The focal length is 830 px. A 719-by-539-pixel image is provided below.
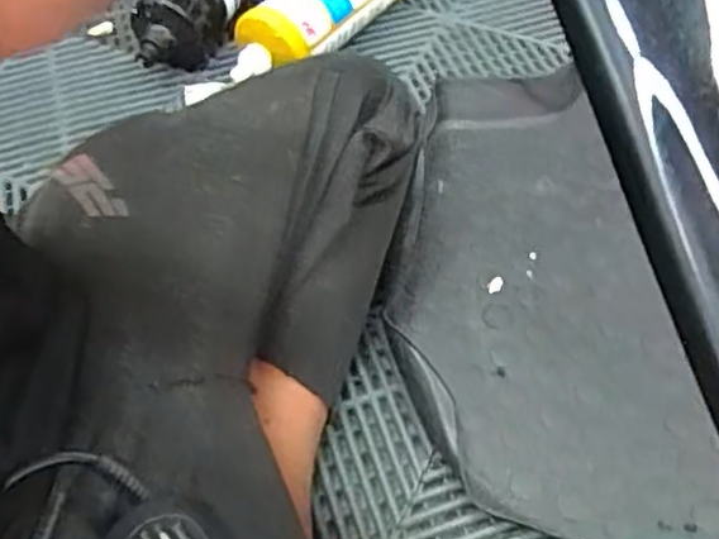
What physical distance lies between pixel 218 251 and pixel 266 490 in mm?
160

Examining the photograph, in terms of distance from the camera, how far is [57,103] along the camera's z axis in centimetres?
87.7

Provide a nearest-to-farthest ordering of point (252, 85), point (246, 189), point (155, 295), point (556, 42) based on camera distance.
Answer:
point (155, 295), point (246, 189), point (252, 85), point (556, 42)

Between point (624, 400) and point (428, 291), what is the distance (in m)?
0.175

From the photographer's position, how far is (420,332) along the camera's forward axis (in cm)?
64.9

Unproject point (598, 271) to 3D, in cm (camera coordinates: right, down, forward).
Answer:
(19.8, 0.2, 67.9)

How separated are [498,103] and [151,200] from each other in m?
0.369

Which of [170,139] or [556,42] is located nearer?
[170,139]

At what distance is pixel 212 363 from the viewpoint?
1.598ft

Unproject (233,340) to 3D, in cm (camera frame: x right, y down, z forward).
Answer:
(-7.3, 4.2, 49.5)

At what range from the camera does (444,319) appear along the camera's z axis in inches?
25.78

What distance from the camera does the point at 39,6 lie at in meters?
0.395

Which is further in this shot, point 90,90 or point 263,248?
point 90,90

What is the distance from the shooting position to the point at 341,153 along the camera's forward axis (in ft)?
1.936

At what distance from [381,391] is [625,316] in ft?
0.663

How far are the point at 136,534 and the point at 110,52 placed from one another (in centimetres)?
69.5

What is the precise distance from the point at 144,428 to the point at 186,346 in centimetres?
5.3

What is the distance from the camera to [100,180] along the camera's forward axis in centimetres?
59.2

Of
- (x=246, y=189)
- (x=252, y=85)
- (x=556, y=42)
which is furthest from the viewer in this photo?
(x=556, y=42)

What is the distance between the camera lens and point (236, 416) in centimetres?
47.2

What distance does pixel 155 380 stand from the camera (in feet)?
1.576

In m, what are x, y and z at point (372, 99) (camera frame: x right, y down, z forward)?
(0.010, -0.127, 0.619)
